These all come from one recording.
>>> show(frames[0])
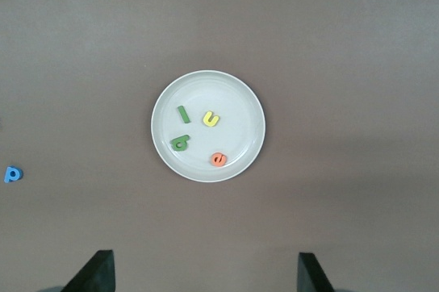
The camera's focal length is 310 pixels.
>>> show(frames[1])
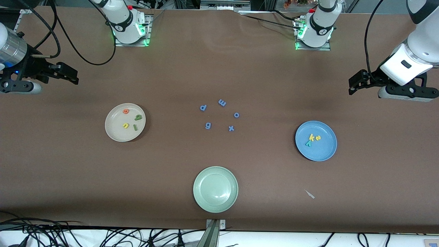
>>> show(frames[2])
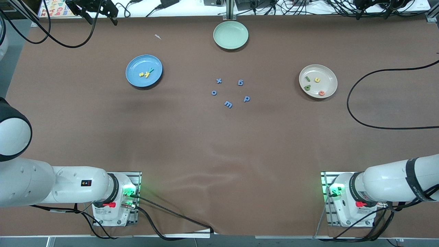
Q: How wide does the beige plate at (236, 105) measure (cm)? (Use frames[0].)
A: 20.0
